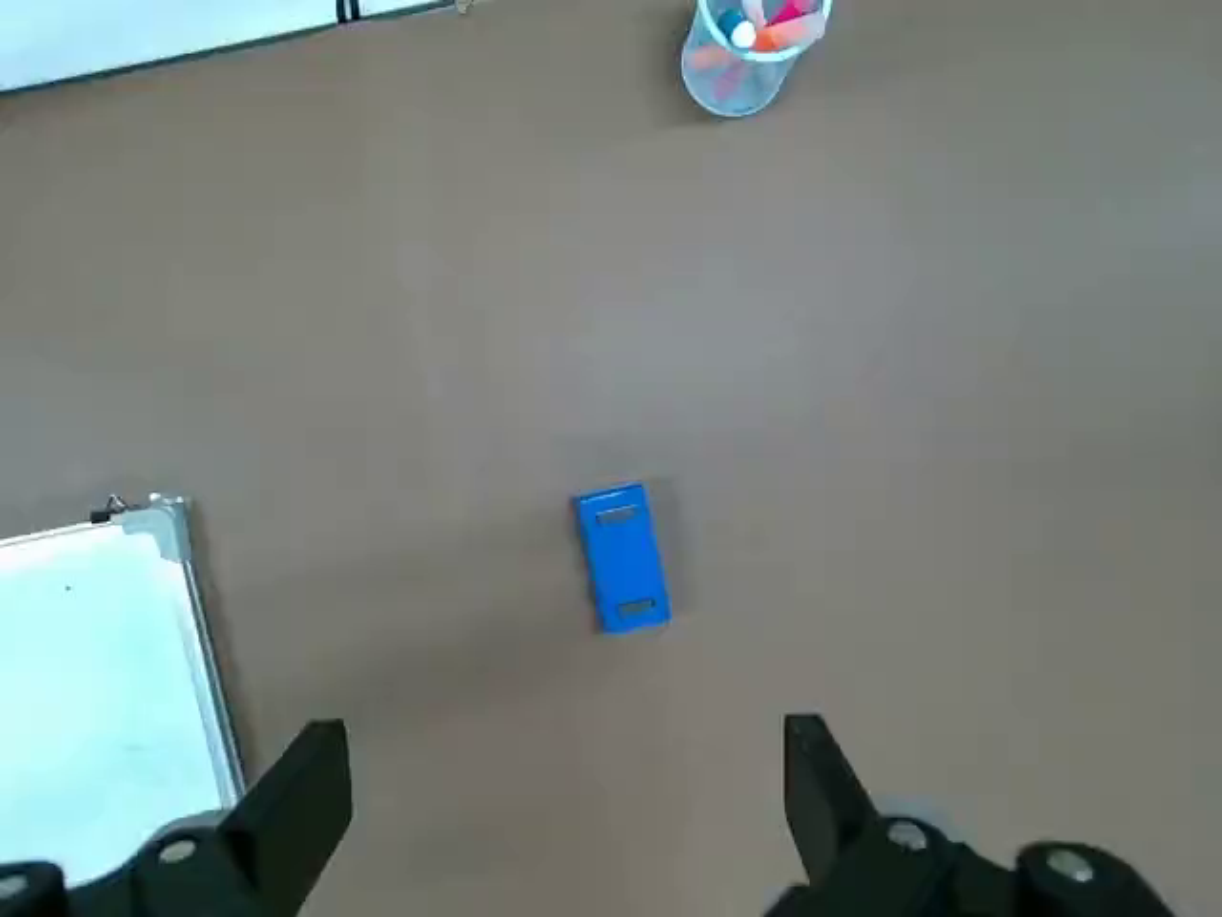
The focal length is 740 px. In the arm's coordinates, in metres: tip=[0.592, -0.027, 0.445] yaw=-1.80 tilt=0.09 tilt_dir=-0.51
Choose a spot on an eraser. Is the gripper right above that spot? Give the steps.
Eraser: pixel (623, 558)
Spot straight below the gripper: (590, 519)
Offset right in the picture ≈ 0.025 m
Offset up in the picture ≈ -0.030 m
Picture right, in the arm's axes = (cos(yaw), sin(yaw)) = (cos(-1.80), sin(-1.80)) = (-0.227, -0.974)
Picture up, in the arm's axes = (-sin(yaw), cos(yaw)) = (0.974, -0.227)
Move = offset right · picture right + offset up · picture up = 0.025 · (-0.227, -0.974) + (-0.030) · (0.974, -0.227) = (-0.035, -0.018) m
Goal = tip + move = (0.592, -0.027) + (-0.035, -0.018) = (0.557, -0.045) m
Distance to move = √((-0.035)² + (-0.018)²) = 0.039 m
Lined up (within 0.02 m)? 0.039 ≥ 0.02, so no
